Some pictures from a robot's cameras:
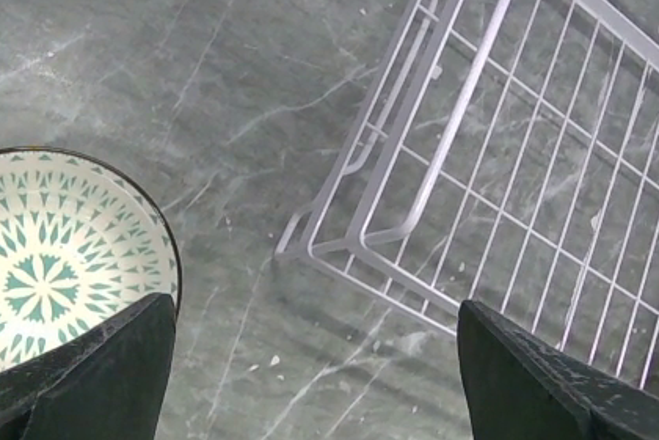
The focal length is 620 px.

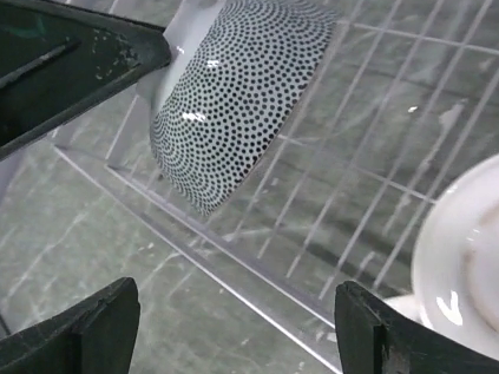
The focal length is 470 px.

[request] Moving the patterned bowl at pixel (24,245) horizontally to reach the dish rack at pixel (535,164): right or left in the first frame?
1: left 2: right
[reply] 2: right
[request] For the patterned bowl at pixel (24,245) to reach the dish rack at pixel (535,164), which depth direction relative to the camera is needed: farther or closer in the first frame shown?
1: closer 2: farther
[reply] 2: farther
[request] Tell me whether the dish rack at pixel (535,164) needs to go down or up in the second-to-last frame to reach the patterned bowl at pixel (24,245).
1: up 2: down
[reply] 2: down
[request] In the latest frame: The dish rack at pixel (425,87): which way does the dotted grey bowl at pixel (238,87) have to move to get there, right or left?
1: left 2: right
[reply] 2: right
